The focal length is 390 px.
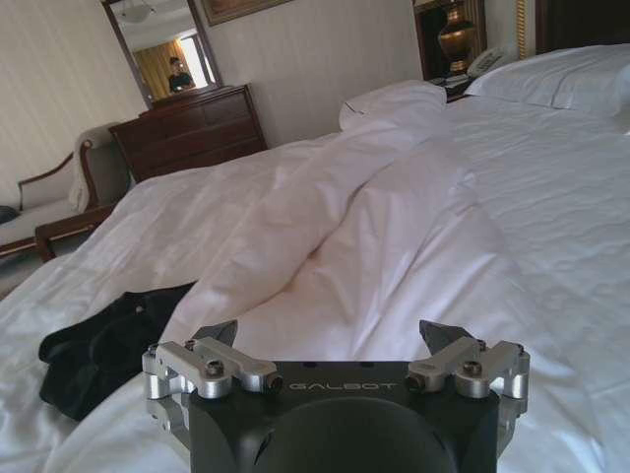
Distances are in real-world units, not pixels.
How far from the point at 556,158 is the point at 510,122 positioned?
409 millimetres

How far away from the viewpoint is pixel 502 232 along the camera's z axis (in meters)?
0.714

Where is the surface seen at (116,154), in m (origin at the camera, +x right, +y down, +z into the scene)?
(-1.645, -0.719, 3.242)

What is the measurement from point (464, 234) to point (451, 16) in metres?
2.244

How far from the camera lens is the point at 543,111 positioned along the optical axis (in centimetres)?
129.7

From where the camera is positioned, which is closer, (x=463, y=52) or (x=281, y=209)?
(x=281, y=209)

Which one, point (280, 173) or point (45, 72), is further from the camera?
point (45, 72)

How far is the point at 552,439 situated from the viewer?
31.2 centimetres

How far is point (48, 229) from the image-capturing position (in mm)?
1793

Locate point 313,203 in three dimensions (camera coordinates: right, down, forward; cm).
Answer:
(0.3, -3.8, 40.6)

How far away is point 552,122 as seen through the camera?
117.6 cm

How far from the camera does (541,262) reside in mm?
602

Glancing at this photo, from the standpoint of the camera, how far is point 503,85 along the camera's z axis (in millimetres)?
1571

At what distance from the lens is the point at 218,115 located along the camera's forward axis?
3.057m

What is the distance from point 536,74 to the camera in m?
1.420

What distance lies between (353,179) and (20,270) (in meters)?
3.743

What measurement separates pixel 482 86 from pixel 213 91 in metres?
2.220

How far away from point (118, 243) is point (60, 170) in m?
2.990

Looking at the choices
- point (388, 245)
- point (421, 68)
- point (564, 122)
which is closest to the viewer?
point (388, 245)

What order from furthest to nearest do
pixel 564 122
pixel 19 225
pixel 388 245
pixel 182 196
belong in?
pixel 19 225, pixel 182 196, pixel 564 122, pixel 388 245

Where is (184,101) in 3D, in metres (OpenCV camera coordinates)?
(-1.036, -1.133, 3.145)

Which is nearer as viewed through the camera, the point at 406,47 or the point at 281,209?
the point at 281,209

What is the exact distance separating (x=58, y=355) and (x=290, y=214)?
0.443m
